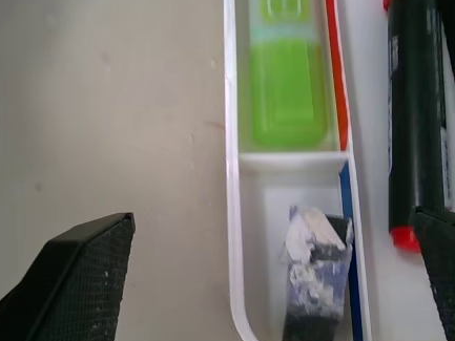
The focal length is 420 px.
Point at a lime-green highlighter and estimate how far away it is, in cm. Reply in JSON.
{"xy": [290, 94], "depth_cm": 14.4}
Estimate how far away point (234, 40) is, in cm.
15.3
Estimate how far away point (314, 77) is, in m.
0.145
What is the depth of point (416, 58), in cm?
14.3
